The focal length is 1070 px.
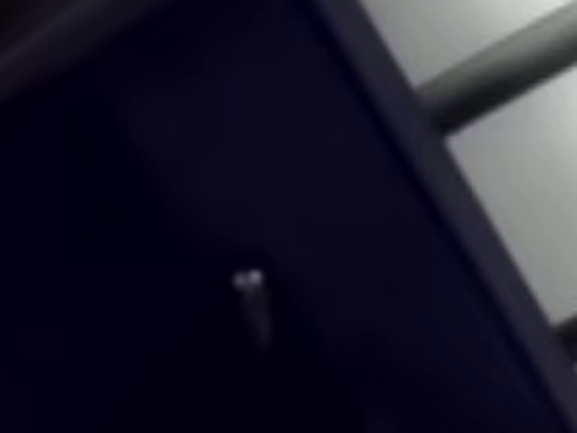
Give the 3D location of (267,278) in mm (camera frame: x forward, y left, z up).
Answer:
(175, 3, -10)

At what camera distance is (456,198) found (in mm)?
149

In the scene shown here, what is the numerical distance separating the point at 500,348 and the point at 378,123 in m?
0.045

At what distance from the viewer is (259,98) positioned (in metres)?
0.164

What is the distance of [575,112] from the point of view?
0.546ft

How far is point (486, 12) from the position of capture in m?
0.160

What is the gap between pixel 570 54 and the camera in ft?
0.546

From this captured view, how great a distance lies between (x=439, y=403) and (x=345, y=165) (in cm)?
4.7

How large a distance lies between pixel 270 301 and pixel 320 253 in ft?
0.037

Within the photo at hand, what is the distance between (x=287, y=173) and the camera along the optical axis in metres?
0.169

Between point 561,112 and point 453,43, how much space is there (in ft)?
0.070

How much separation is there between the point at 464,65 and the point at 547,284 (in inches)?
1.61

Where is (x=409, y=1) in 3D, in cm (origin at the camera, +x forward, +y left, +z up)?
(16.1, -1.8, 3.3)

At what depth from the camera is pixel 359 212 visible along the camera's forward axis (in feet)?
0.558

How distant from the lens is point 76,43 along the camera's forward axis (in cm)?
16.0

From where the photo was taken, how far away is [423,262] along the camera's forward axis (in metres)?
0.172

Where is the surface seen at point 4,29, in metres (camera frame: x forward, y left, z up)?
(0.174, 0.049, 0.032)
